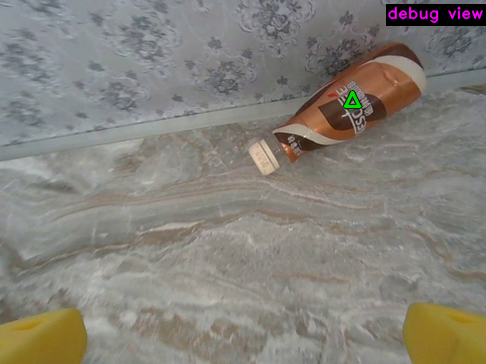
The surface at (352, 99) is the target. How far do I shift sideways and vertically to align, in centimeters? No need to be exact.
Approximately 10 centimeters right and 3 centimeters up.
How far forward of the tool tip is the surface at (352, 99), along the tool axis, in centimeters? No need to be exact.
It's 22 centimeters.
